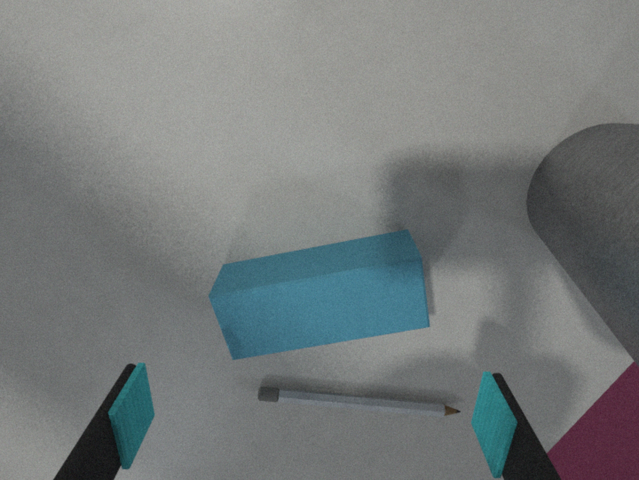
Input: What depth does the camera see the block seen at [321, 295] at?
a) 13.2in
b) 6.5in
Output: b)
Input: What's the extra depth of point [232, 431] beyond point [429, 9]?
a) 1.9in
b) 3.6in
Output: b)
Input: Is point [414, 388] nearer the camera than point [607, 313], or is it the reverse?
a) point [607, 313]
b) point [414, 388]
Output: a)
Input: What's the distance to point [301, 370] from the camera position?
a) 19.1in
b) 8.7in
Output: b)
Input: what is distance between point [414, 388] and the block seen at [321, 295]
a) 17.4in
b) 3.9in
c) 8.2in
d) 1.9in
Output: b)
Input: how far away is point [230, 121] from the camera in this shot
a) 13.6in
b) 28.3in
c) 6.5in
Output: c)
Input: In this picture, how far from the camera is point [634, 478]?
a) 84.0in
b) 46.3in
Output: b)
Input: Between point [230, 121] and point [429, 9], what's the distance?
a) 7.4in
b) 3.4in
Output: b)
